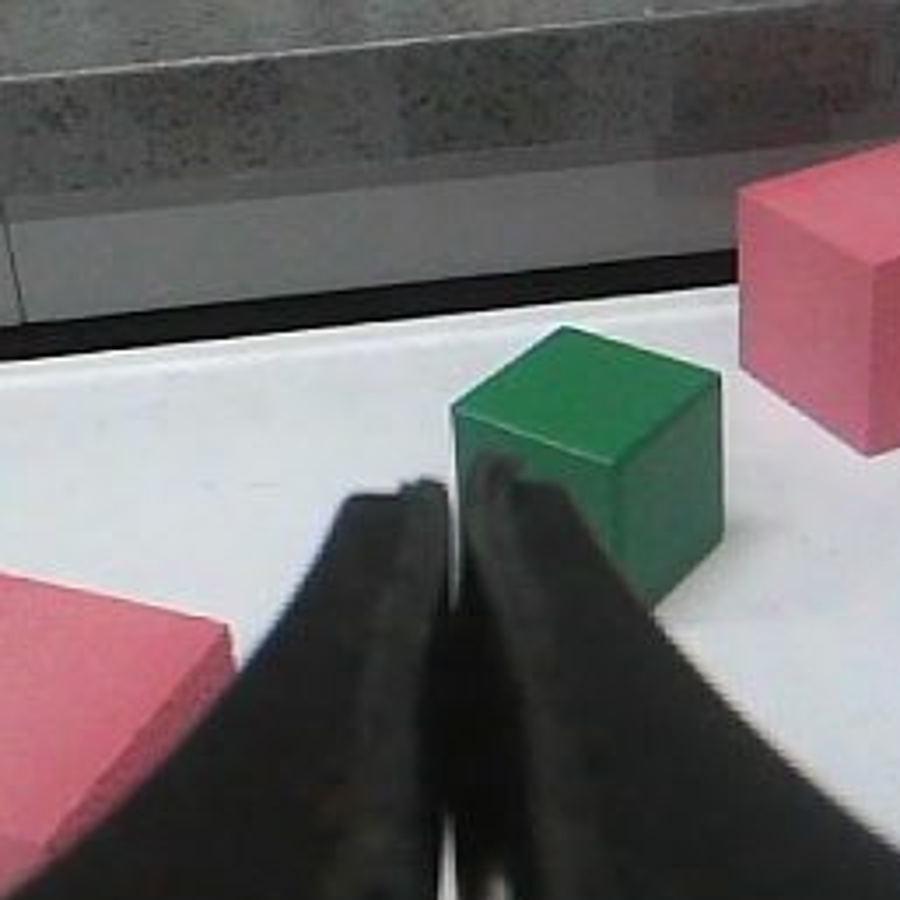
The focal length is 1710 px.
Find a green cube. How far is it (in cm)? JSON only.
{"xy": [600, 418], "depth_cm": 40.7}
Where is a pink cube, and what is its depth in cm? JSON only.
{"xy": [887, 264], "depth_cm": 44.9}
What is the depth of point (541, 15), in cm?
54.1
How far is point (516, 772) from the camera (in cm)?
8.6
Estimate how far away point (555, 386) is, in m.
0.42
